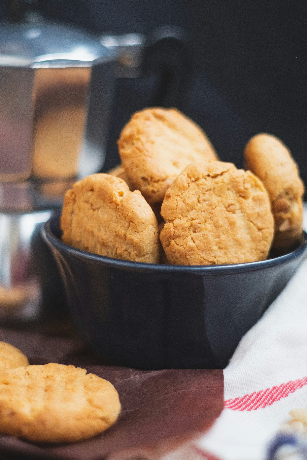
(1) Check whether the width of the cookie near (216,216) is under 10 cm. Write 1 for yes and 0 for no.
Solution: 1
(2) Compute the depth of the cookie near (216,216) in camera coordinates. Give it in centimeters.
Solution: Around 33.7 cm.
